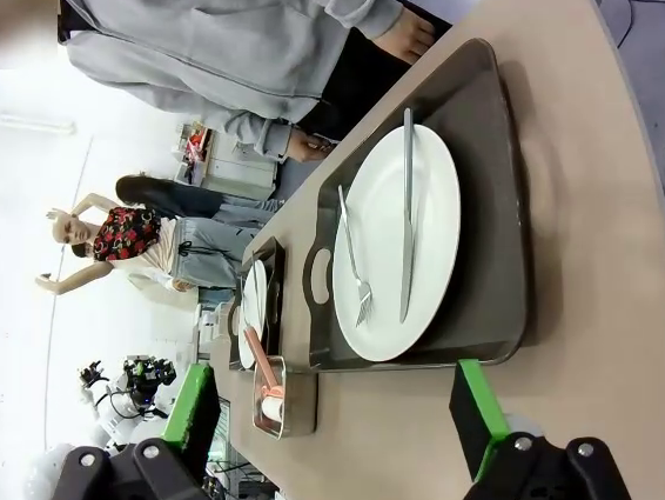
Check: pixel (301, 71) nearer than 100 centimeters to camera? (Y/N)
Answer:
Y
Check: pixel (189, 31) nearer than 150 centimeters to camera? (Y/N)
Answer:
Y
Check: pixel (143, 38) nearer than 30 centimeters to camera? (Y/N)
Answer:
N
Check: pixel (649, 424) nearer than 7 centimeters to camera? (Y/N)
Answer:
N
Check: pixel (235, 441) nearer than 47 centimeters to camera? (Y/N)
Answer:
N
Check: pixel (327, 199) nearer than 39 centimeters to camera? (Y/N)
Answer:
N
